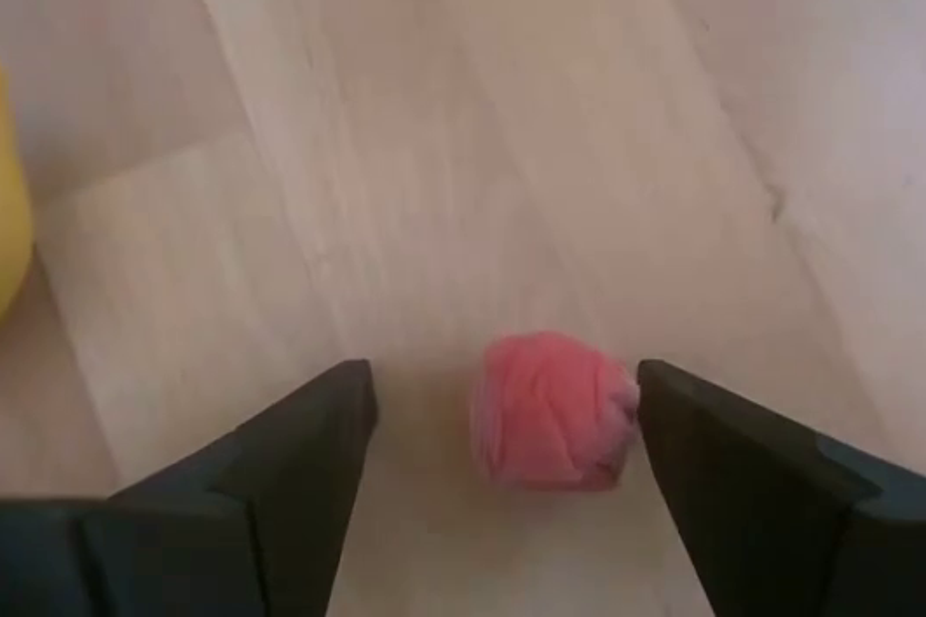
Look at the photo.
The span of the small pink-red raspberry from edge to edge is 3 centimeters.
